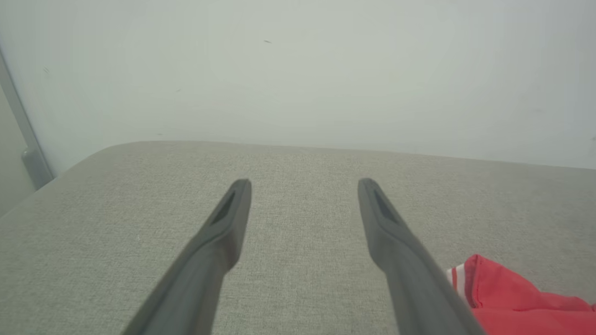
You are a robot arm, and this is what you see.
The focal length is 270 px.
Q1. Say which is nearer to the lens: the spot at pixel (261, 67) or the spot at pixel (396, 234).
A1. the spot at pixel (396, 234)

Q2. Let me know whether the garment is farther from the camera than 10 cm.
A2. yep

